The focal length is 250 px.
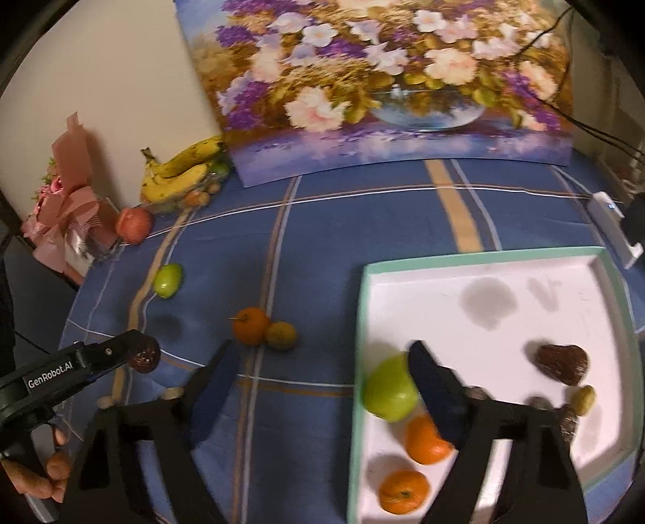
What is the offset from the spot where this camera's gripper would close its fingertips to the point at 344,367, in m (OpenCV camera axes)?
(0.018, 0.037, 0.064)

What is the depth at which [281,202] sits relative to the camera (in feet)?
1.086

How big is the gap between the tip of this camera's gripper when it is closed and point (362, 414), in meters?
0.066

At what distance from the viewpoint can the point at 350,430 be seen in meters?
0.163

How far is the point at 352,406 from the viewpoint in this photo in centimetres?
17.4

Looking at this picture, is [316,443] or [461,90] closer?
[316,443]

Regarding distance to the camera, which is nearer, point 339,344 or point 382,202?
point 339,344

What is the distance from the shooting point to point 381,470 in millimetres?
137

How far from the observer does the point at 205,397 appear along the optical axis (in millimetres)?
73

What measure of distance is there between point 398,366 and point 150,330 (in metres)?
0.309

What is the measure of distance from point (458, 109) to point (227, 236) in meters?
0.373

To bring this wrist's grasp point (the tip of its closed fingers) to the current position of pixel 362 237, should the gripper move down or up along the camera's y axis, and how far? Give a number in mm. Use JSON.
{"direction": "up", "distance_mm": 78}

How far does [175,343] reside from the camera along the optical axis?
0.249m

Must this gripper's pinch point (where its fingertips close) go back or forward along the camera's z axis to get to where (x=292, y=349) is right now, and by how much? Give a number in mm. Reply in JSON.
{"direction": "forward", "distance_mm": 84}

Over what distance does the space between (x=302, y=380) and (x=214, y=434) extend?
105 millimetres

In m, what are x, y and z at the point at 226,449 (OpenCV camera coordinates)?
(-0.086, 0.157, 0.172)

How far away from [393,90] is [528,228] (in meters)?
0.241

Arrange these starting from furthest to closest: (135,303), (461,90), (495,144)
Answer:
(135,303) → (495,144) → (461,90)

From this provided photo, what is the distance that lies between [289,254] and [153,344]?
170 millimetres

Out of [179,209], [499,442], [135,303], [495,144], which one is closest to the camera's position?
[499,442]

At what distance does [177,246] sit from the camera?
13.76 inches

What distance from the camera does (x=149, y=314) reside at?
288mm

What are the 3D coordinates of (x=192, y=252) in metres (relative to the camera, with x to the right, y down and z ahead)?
(-0.192, -0.037, 0.329)

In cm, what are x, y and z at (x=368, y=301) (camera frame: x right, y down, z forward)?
(3.9, 2.1, 20.3)

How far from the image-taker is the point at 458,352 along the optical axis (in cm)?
17.0

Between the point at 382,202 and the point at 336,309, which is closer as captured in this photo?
the point at 336,309

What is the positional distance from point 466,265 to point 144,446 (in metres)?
0.397
